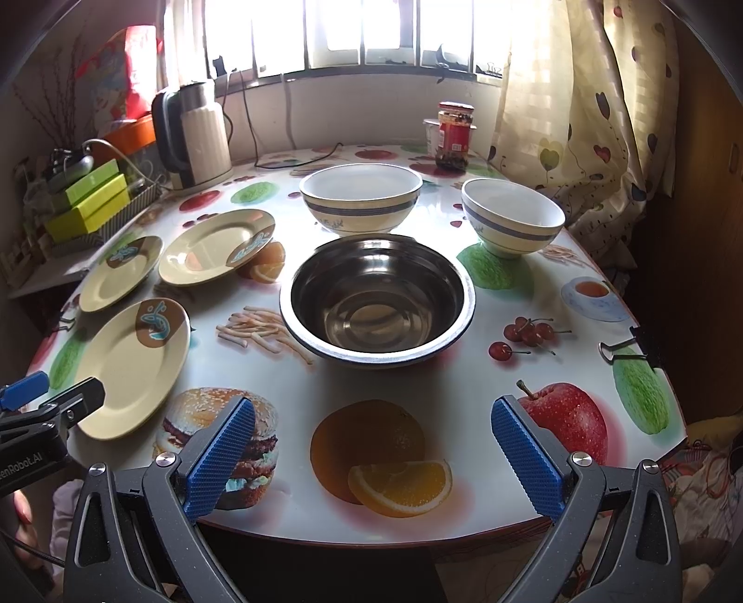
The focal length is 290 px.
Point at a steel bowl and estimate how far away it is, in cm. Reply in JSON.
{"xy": [370, 300], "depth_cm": 22.5}
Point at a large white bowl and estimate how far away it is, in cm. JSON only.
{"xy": [377, 185], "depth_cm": 27.5}
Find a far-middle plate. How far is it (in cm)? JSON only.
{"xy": [220, 243], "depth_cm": 29.2}
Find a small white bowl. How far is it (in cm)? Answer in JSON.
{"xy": [506, 218], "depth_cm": 21.4}
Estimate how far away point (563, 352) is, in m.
0.19
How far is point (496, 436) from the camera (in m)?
0.10
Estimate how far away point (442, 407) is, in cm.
16.5
